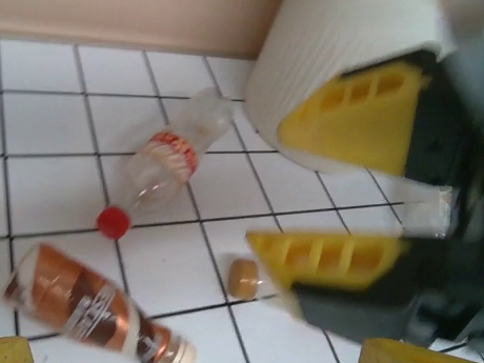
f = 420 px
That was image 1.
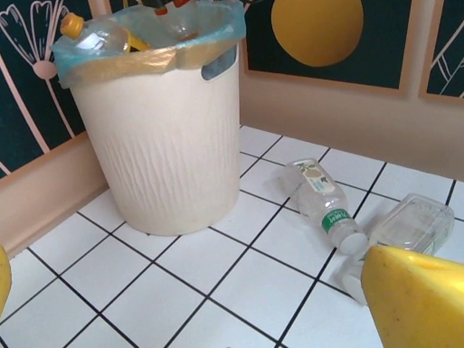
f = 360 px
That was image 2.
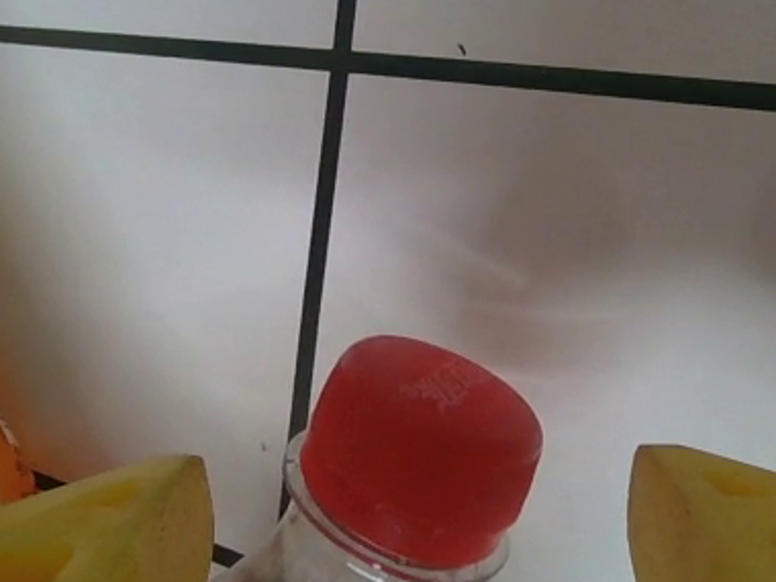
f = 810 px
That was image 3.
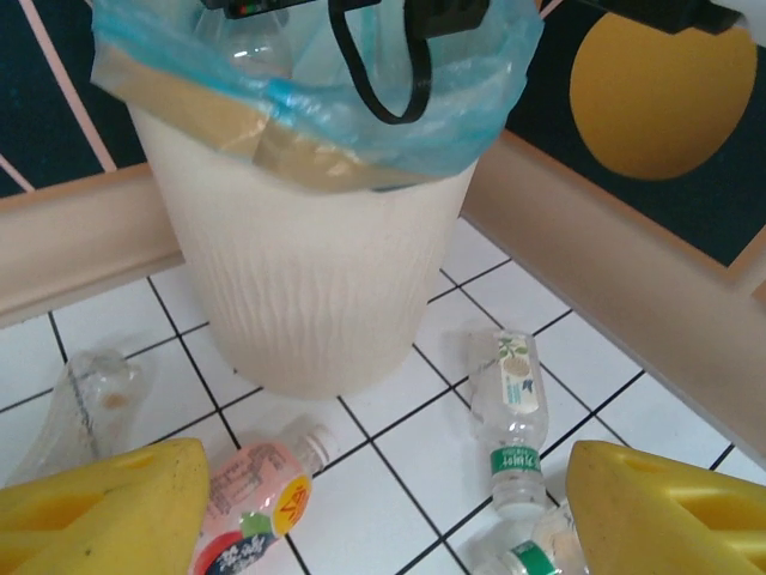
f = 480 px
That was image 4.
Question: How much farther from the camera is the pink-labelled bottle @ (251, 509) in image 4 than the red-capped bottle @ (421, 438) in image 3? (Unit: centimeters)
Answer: 22.1 cm

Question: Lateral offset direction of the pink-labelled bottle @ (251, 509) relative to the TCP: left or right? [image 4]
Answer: left

